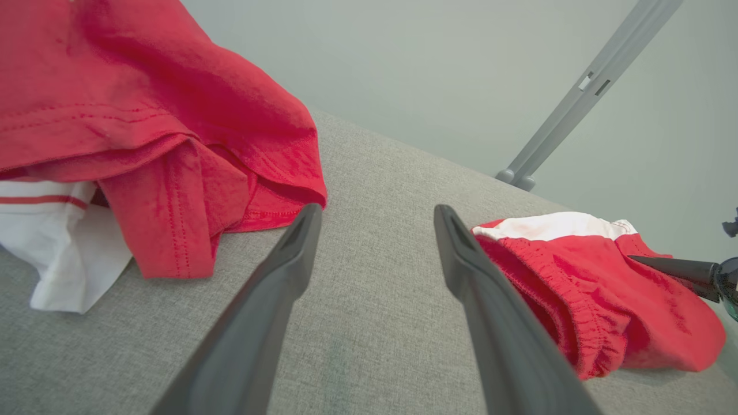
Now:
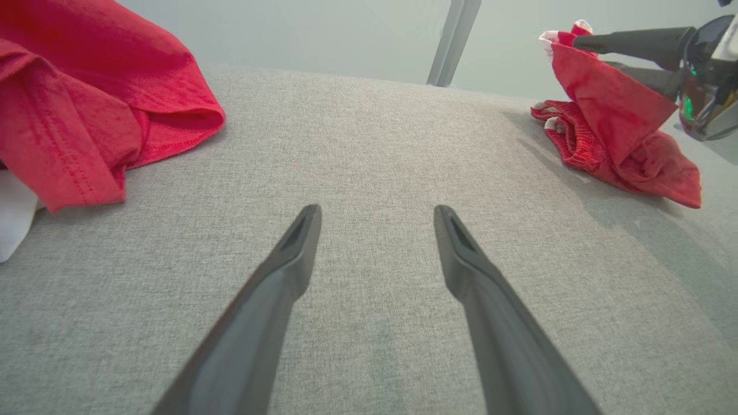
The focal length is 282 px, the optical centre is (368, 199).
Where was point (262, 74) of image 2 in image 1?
[364, 141]
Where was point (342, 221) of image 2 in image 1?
[417, 370]
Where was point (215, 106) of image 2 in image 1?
[321, 183]
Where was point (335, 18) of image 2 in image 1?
[439, 88]
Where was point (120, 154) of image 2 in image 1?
[223, 225]
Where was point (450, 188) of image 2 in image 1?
hidden
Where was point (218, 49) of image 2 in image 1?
[322, 85]
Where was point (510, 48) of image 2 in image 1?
[606, 161]
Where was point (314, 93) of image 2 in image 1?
[410, 181]
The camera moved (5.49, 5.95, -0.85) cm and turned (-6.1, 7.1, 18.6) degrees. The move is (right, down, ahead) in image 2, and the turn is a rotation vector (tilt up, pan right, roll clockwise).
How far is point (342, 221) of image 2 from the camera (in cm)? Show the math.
Match in image 1: (417, 370)
Lens distortion: small
Corrected for the turn = (417, 370) rotated by (6.1, -7.1, -18.6) degrees = (424, 311)
Disparity in y = 311 − 221 = 90 px
Pixels from centre = 311 − 199 = 112 px
Depth = (focal length × move down − pixels from centre × move ahead) / disparity = (282 × 5.95 − 112 × (-0.85)) / 90 = (1677.9 − (-95.2)) / 90 = 1773.1 / 90 = 19.7 cm
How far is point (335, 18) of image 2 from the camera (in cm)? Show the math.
Match in image 1: (439, 88)
Lens distortion: small
Corrected for the turn = (439, 88) rotated by (6.1, -7.1, -18.6) degrees = (361, 42)
Disparity in x = 361 − 335 = 26 px
Pixels from centre = 361 − 368 = -7 px
Depth = (focal length × move right − pixels from centre × move ahead) / disparity = (282 × 5.49 − (-7) × (-0.85)) / 26 = (1548.18 − 5.95) / 26 = 1542.23 / 26 = 59.3 cm
